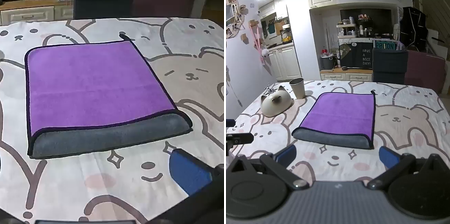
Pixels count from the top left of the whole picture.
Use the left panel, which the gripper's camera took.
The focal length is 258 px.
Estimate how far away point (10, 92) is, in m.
0.53
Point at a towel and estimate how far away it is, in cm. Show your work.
Location: (96, 87)
Edge pixels: (26, 104), (166, 90)
Apparent size = √((166 - 26)² + (104 - 90)²) = 141 px
Actual size ≈ 30.3 cm
Depth = focal length × actual size / apparent size = 258 × 30.3 / 141 = 55.4 cm
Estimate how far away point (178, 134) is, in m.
0.46
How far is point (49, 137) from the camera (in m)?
0.42
